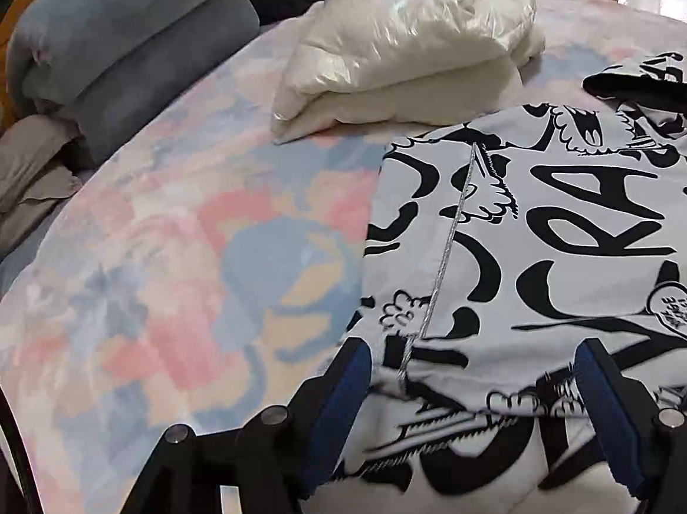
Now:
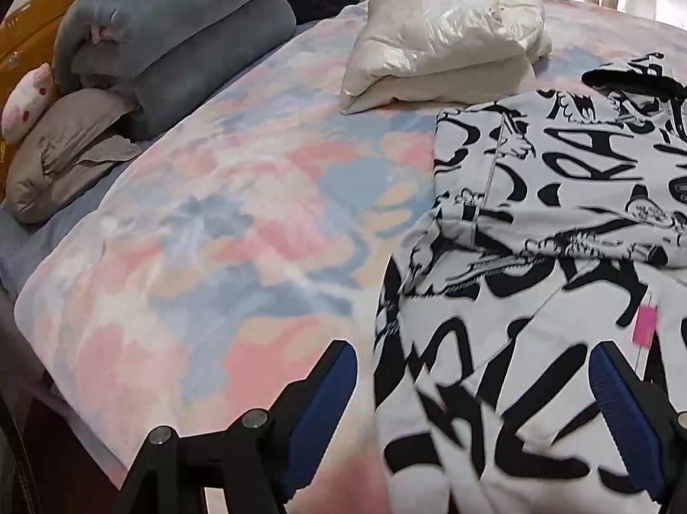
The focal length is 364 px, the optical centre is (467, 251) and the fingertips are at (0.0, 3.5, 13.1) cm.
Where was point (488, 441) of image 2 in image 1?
out of view
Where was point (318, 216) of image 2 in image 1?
[215, 317]
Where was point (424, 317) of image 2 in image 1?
out of view
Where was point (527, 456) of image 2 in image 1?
out of view
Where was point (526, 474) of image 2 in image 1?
out of view
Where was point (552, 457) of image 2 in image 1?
out of view
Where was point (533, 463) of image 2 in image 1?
out of view
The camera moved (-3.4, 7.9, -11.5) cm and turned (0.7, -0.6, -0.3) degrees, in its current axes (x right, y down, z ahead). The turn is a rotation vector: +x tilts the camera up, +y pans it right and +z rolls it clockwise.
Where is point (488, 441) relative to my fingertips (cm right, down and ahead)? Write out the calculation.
Same point in image 1: out of view, so can't triangulate
Estimated depth ≈ 16.6 cm
Right of the camera ≈ 1.0 cm
Down from the camera ≈ 9.6 cm
From the fingertips = (right, down, depth) − fingertips = (1.0, 9.6, 16.6) − (0.0, 3.5, 13.1) = (1.0, 6.1, 3.5) cm
Is that point where the fingertips would close? no
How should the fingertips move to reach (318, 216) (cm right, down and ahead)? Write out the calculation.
Same point in image 1: (215, 317)
Lens distortion: too large to triangulate
Estimated depth ≈ 31.3 cm
Right of the camera ≈ -13.7 cm
Down from the camera ≈ -3.2 cm
From the fingertips = (right, down, depth) − fingertips = (-13.7, -3.2, 31.3) − (0.0, 3.5, 13.1) = (-13.7, -6.7, 18.2) cm
Is that point where the fingertips would close? no
